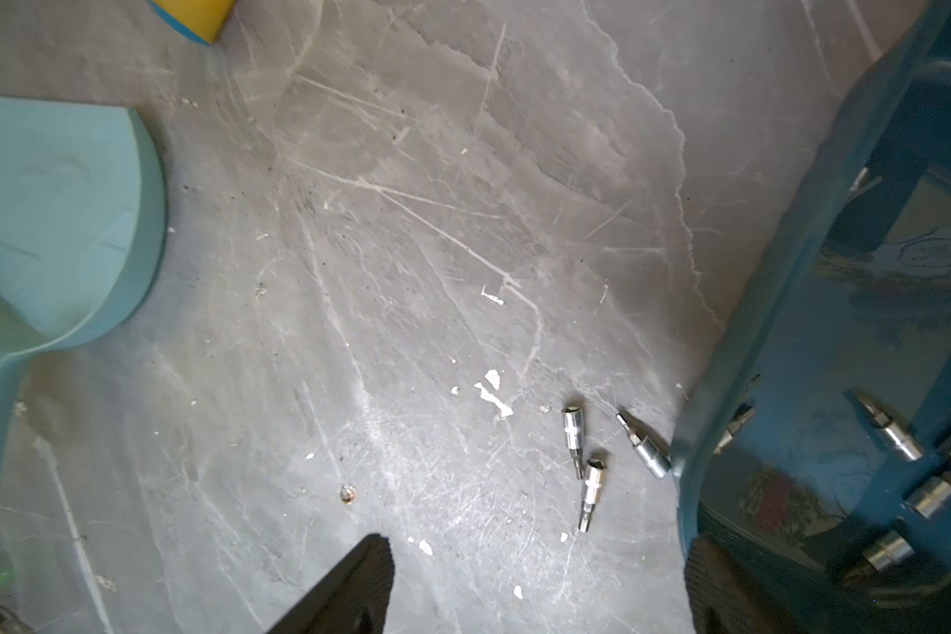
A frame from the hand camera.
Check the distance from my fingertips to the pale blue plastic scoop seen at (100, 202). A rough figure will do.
29 centimeters away.
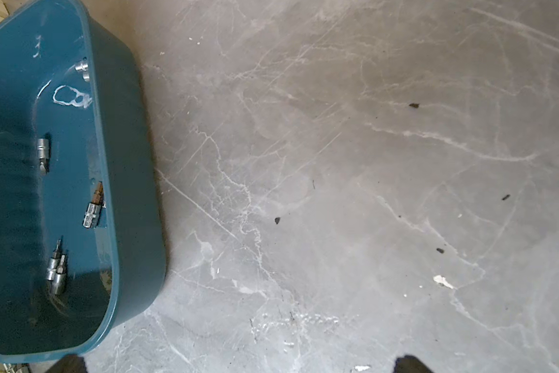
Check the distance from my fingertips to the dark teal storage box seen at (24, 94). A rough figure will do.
34 centimeters away.
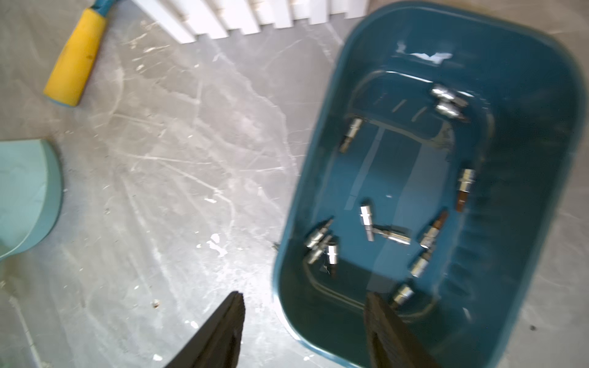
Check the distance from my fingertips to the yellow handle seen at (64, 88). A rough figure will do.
32 centimeters away.
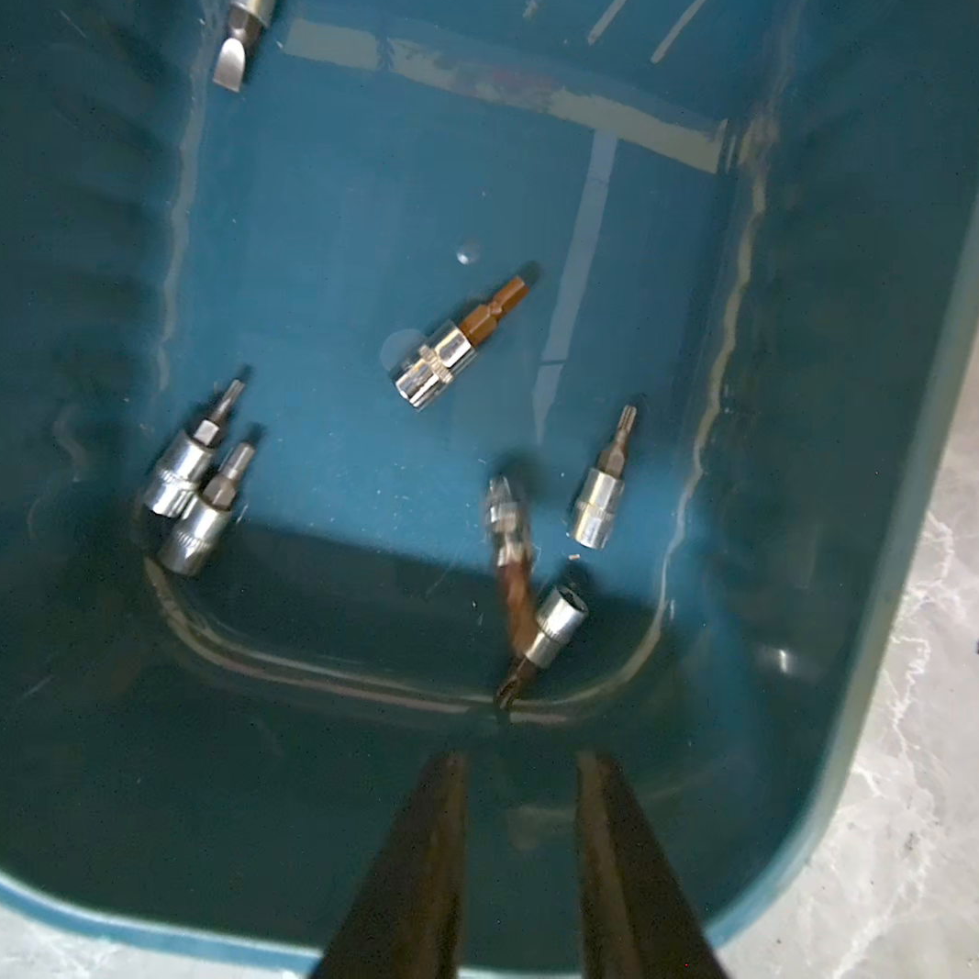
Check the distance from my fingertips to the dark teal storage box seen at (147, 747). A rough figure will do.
9 centimeters away.
